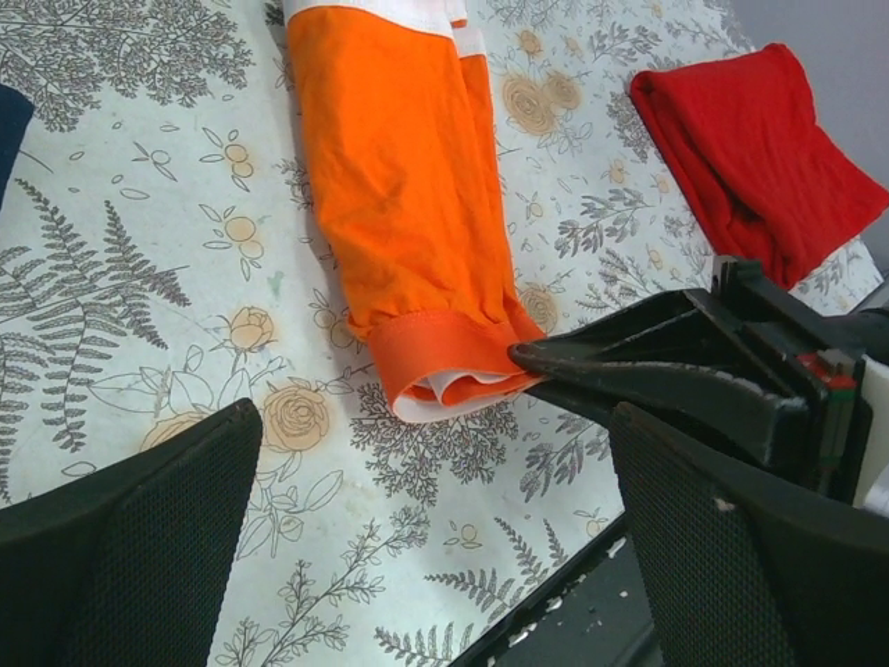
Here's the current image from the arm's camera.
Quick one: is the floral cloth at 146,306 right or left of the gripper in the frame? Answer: Left.
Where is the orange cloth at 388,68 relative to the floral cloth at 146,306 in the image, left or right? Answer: Right.
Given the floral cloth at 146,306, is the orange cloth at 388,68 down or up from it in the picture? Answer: Up.
